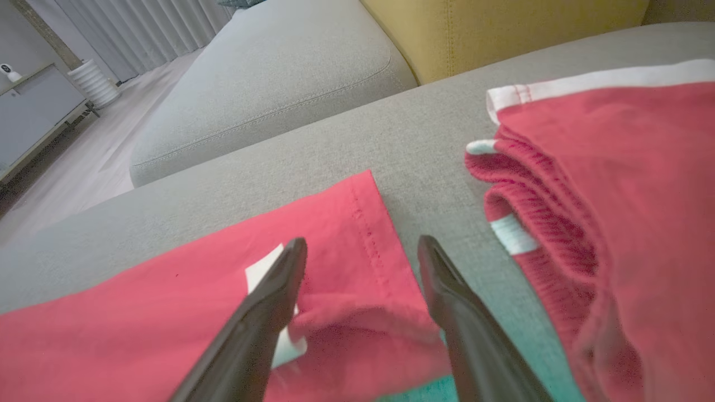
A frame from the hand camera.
(1) Need depth of the surface at column 474, row 268 from the camera.
Solution: The camera is 129 millimetres from the surface at column 474, row 268.
(2) Which of the surface at column 470, row 210 or the surface at column 185, row 31 is the shorter distance from the camera?
Solution: The surface at column 470, row 210 is the nearer one.
(3) Less than 70 millimetres between the lens and the surface at column 253, row 236?
Solution: no
(4) Who's closer to the camera, the surface at column 422, row 326 or the surface at column 64, row 68?
Solution: Going with the surface at column 422, row 326.
(5) How far is the surface at column 61, row 155 from me, looking through this camera?
Solution: Looks like 1965 millimetres.
(6) Can you measure the surface at column 253, row 236 to the surface at column 422, row 326?
Solution: About 109 millimetres.
